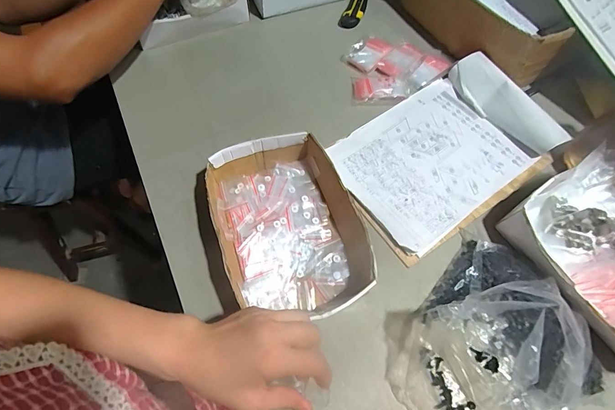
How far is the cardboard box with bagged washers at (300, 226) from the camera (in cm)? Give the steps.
Edges: (266, 137), (318, 319)
Actual span ≈ 26.1 cm
Span in the image = √((318 - 266)² + (319 - 137)²) = 189 px
Focal length ≈ 350 px
Depth = focal length · actual span / span in the image = 350 · 26.1 / 189 = 48.3 cm
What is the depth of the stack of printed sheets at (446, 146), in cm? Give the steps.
Edges: (361, 211), (526, 93)
Actual span ≈ 32.3 cm
Span in the image = √((526 - 361)² + (211 - 93)²) = 203 px
Depth = focal length · actual span / span in the image = 350 · 32.3 / 203 = 55.7 cm
